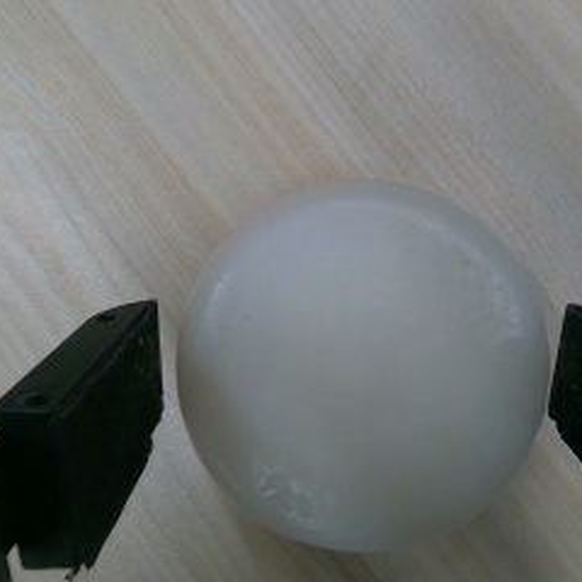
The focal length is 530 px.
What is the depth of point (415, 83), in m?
0.120
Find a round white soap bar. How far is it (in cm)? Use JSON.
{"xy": [364, 347], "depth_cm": 8.6}
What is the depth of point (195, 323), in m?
0.083
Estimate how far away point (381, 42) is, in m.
0.120
